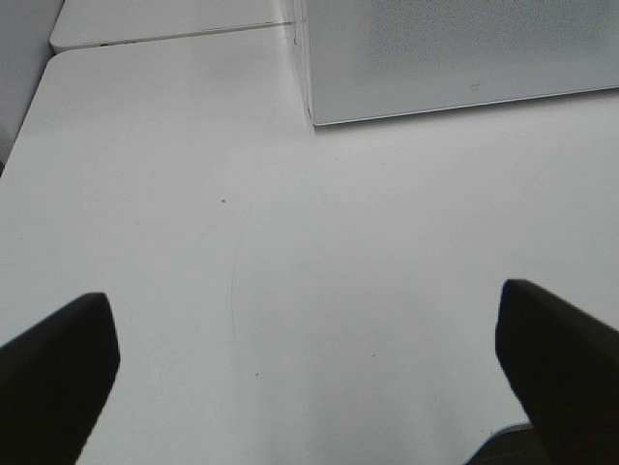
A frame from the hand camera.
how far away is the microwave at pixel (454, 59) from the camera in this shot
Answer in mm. Depth: 474 mm.
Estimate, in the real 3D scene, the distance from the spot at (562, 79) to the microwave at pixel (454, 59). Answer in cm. Straight line: 13.0 cm.
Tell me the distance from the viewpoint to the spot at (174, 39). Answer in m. 0.688 m.
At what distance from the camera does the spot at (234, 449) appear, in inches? Its depth is about 13.1 in.
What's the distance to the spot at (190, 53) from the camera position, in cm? Estimated at 66.0 cm.
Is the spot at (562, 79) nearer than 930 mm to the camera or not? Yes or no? yes
